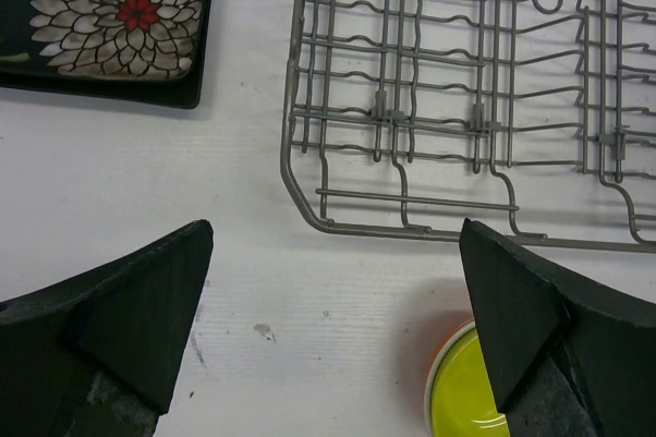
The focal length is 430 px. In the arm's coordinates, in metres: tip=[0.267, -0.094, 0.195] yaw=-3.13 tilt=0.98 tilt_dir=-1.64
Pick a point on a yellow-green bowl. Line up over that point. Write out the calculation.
Yellow-green bowl: at (459, 399)
Where the gripper would land: (310, 242)
Error right in the image ≈ 0.114 m
Error up in the image ≈ -0.117 m
Image right, in the arm's axes = (cos(yaw), sin(yaw)) = (cos(-3.13), sin(-3.13)) = (-1.000, -0.012)
Image up, in the arm's axes = (-sin(yaw), cos(yaw)) = (0.012, -1.000)
Move = error right * image right + error up * image up = 0.114 * (-1.000, -0.012) + (-0.117) * (0.012, -1.000) = (-0.115, 0.116) m
New position = tip + move = (0.267, -0.094) + (-0.115, 0.116) = (0.152, 0.022) m
Distance to move = sqrt((-0.115)^2 + 0.116^2) = 0.163 m
Already lined up (within 0.02 m)? 0.163 >= 0.02, so no
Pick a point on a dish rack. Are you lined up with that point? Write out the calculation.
Dish rack: at (493, 67)
Where the gripper would land: (310, 242)
Error right in the image ≈ 0.152 m
Error up in the image ≈ 0.148 m
Image right, in the arm's axes = (cos(yaw), sin(yaw)) = (cos(-3.13), sin(-3.13)) = (-1.000, -0.012)
Image up, in the arm's axes = (-sin(yaw), cos(yaw)) = (0.012, -1.000)
Move = error right * image right + error up * image up = 0.152 * (-1.000, -0.012) + 0.148 * (0.012, -1.000) = (-0.150, -0.150) m
New position = tip + move = (0.267, -0.094) + (-0.150, -0.150) = (0.117, -0.244) m
Distance to move = sqrt((-0.150)^2 + (-0.150)^2) = 0.212 m
Lined up (within 0.02 m)? 0.212 >= 0.02, so no
